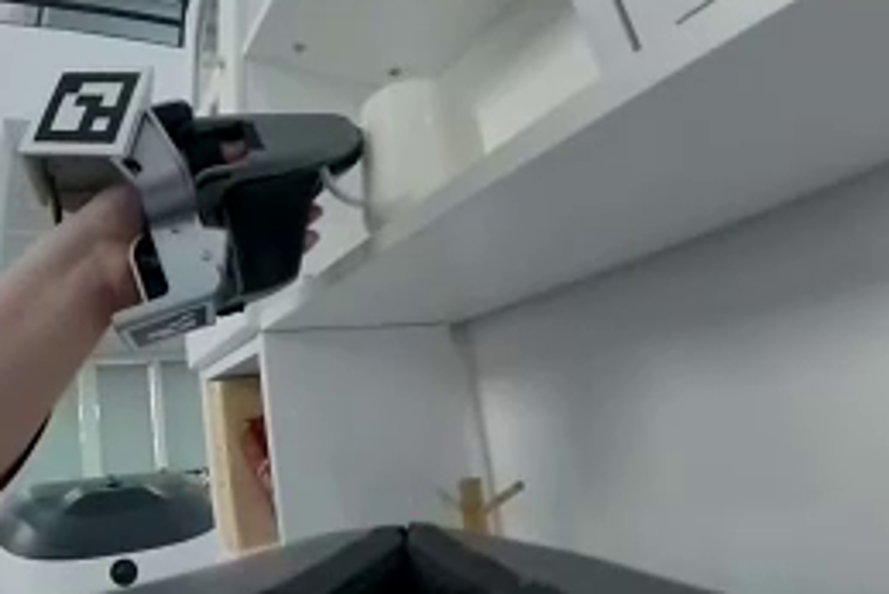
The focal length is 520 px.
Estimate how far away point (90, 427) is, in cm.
519.6
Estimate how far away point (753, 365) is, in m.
0.335
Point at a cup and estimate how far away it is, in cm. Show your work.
Position in the image: (413, 139)
Opposite edges: (367, 154), (473, 147)
Span in pixels = √((473 − 367)² + (154 − 147)²) = 106 px
True span ≈ 6.7 cm
Distance from the camera = focal length × true span / span in pixels = 520 × 6.7 / 106 = 32.9 cm
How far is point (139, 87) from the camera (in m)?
0.256
